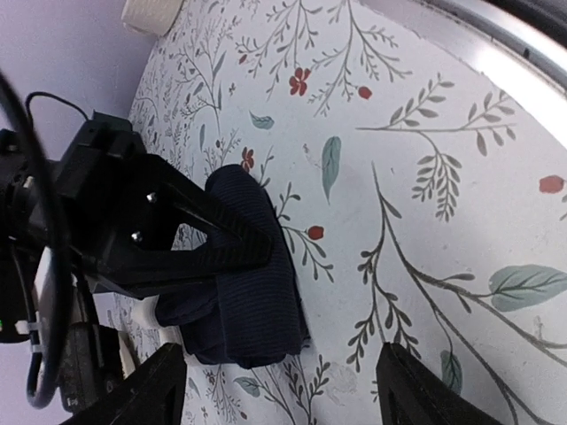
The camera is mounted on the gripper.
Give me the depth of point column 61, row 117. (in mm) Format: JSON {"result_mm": 580}
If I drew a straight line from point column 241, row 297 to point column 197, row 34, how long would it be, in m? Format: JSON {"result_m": 0.311}
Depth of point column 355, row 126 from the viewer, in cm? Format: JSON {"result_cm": 13.1}
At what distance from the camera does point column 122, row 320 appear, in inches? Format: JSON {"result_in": 20.4}
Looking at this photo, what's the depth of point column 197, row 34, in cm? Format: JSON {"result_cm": 30.9}
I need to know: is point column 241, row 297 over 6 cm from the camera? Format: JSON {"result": true}
